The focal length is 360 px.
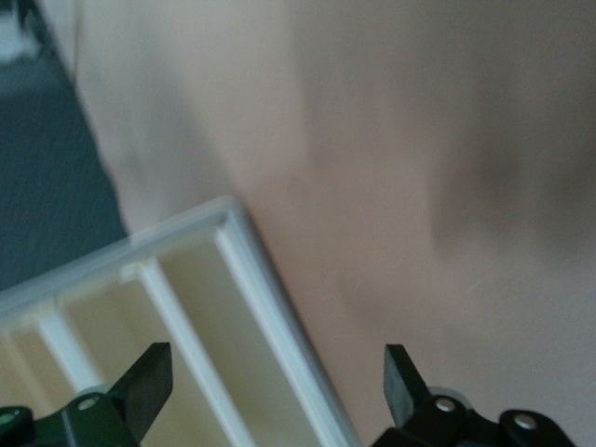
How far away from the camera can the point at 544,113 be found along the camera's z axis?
4.78 inches

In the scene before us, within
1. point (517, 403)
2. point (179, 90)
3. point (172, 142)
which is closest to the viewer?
point (517, 403)

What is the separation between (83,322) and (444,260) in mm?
225

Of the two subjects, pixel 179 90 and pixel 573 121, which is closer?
pixel 573 121

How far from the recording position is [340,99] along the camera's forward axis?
0.601 ft

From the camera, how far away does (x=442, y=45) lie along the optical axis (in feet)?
0.448

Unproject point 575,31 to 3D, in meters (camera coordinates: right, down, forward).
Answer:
(0.083, -0.059, 0.108)

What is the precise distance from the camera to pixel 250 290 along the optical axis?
0.985 feet

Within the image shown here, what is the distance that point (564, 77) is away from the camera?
0.374 ft

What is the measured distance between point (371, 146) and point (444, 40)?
0.058 metres

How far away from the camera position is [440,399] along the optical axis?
107 mm

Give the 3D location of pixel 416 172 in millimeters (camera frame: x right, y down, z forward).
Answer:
(54, -25, 167)

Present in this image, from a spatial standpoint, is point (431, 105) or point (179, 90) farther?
point (179, 90)

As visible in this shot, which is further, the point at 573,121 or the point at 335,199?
the point at 335,199

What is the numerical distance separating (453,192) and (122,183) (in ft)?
1.731

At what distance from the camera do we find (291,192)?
24.6cm

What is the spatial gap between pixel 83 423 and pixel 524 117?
0.167 meters

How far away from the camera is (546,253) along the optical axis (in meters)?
0.139

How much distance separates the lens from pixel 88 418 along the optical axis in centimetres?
9.8

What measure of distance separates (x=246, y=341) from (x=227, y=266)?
63 mm

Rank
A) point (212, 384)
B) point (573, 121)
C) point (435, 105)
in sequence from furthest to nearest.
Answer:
point (212, 384)
point (435, 105)
point (573, 121)

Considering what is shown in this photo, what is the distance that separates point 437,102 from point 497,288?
8.5 cm

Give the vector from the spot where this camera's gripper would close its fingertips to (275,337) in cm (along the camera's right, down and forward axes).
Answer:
(-1.2, 3.1, 14.2)

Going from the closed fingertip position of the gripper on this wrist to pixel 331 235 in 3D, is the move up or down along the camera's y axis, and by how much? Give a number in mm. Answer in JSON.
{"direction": "up", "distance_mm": 57}

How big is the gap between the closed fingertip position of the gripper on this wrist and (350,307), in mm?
95

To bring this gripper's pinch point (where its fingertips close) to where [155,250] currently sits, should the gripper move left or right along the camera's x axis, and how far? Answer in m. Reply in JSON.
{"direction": "left", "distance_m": 0.095}

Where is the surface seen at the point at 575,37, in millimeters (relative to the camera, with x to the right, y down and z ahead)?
(83, -57, 109)
